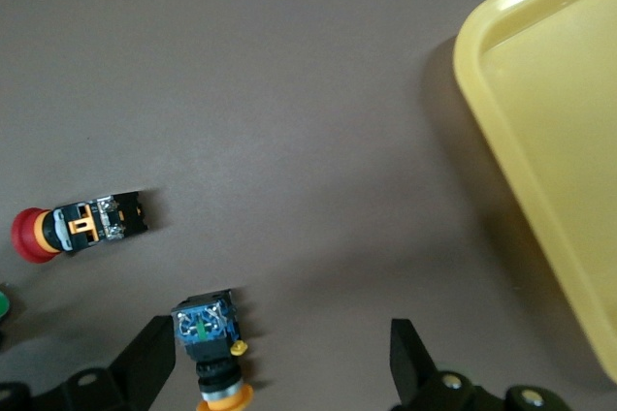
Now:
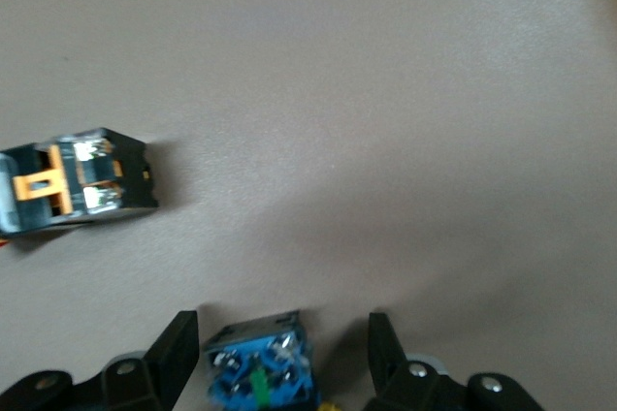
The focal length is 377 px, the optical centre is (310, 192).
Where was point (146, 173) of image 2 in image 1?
[138, 210]
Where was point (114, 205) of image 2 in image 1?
[121, 236]
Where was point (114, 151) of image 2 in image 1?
[119, 206]
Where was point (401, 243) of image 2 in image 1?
[288, 252]
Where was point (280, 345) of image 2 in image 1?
[212, 309]
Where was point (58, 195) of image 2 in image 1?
[91, 230]
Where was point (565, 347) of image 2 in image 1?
[383, 313]
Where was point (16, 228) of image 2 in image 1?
[71, 248]
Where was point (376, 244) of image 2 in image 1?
[274, 252]
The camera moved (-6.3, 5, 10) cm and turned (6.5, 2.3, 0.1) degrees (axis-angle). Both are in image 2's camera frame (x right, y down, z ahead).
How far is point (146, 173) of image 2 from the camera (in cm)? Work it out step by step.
Match in image 1: (138, 210)
Lens distortion: small
Without the rotation = (138, 210) rotated by (-6.5, -2.3, -0.1) degrees = (117, 254)
Parallax in y = 254 - 173 = 81 px
Pixels from centre = 254 - 192 = 62 px
Depth = (focal length · move down - pixels from centre · move ahead) / parallax = (377 · 5 - 62 · 10) / 81 = (1885 - 620) / 81 = 1265 / 81 = 15.6 cm
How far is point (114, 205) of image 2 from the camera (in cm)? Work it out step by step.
Match in image 1: (121, 236)
Lens distortion: small
Without the rotation = (121, 236) rotated by (-6.5, -2.3, -0.1) degrees = (98, 282)
Parallax in y = 282 - 205 = 77 px
Pixels from centre = 282 - 192 = 90 px
Depth = (focal length · move down - pixels from centre · move ahead) / parallax = (377 · 5 - 90 · 10) / 77 = (1885 - 900) / 77 = 985 / 77 = 12.8 cm
